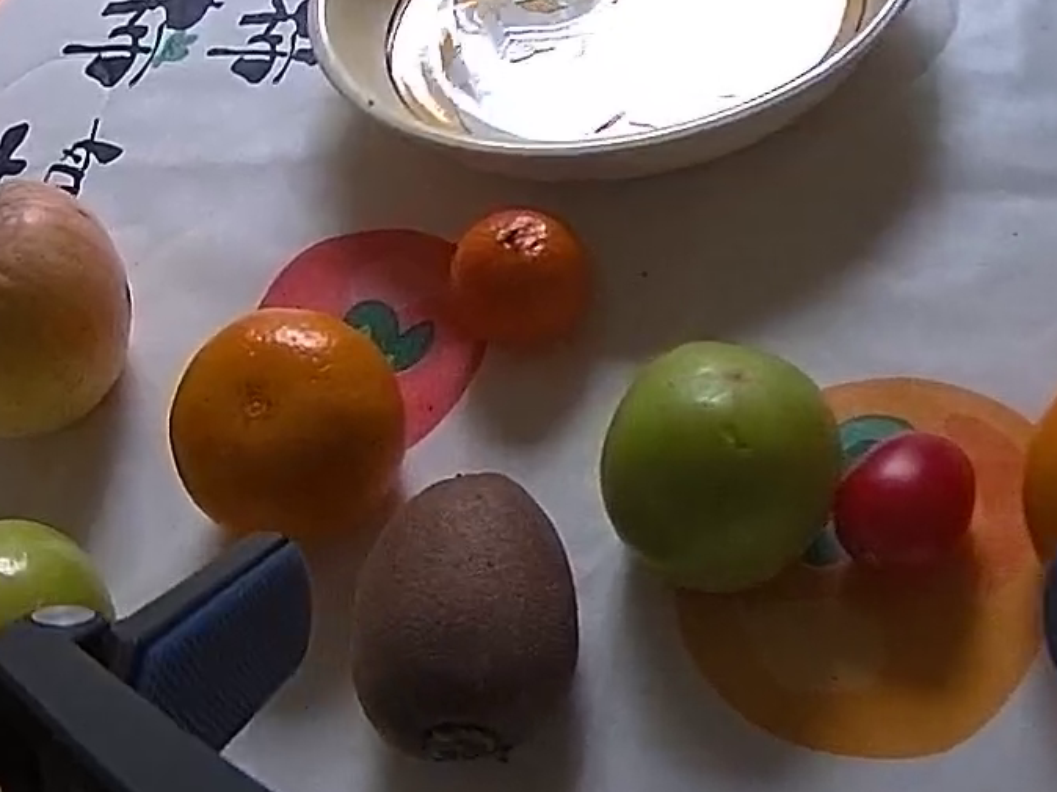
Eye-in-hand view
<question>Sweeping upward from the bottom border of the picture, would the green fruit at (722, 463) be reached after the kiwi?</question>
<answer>yes</answer>
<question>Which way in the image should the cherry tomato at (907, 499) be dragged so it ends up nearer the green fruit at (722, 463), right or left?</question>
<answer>left</answer>
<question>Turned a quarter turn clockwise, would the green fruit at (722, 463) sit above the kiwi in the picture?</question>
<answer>no</answer>
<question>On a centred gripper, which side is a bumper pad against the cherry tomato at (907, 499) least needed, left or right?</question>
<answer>left</answer>
